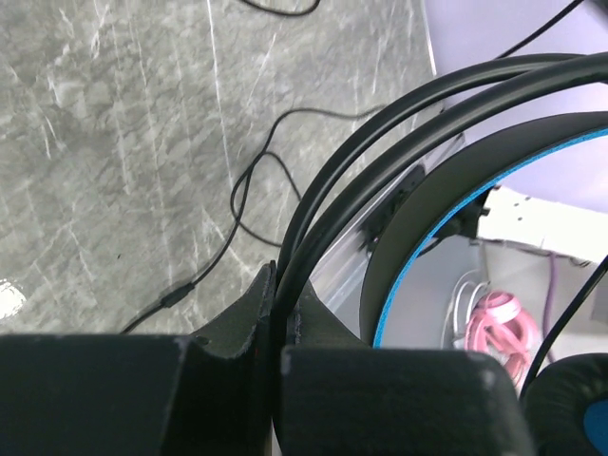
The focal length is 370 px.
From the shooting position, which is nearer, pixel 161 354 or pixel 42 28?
pixel 161 354

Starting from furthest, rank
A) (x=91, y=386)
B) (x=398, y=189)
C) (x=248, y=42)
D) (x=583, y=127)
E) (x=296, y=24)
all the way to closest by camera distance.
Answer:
(x=398, y=189)
(x=296, y=24)
(x=248, y=42)
(x=583, y=127)
(x=91, y=386)

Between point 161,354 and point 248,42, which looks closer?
point 161,354

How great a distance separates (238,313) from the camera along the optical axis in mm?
94

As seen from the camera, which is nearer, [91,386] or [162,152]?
[91,386]

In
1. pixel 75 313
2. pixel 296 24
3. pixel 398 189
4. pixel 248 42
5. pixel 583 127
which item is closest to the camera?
pixel 583 127

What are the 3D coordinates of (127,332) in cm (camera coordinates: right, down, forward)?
(-15.9, 9.3, 33.6)

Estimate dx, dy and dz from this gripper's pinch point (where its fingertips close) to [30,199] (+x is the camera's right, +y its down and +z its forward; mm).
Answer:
(-197, -40, 125)

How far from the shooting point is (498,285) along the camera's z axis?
0.998 meters

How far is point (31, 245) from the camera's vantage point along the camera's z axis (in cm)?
27.8

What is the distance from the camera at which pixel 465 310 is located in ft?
2.736

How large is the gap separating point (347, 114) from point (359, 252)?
0.206m

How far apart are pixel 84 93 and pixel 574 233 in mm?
553

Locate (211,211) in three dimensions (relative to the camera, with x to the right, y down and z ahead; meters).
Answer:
(-0.094, -0.020, 0.384)

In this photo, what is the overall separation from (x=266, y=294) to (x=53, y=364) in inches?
3.06

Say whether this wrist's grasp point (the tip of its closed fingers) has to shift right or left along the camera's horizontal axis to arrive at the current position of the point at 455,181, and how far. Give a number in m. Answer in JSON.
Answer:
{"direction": "right", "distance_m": 0.054}

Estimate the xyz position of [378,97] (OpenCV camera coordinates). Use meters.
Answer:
(0.116, -0.204, 0.568)

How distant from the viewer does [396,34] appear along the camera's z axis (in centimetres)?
58.2

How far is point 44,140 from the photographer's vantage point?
10.85 inches

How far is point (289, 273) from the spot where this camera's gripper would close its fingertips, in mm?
51

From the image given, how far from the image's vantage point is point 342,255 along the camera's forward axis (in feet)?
1.788

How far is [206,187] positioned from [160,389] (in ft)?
1.181

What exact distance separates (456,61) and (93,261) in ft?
2.337

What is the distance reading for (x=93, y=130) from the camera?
29.8cm

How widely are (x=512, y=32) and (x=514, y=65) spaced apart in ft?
2.172

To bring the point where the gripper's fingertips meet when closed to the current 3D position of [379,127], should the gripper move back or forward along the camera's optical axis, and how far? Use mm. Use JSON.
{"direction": "back", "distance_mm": 34}

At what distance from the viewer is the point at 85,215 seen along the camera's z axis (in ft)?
0.989
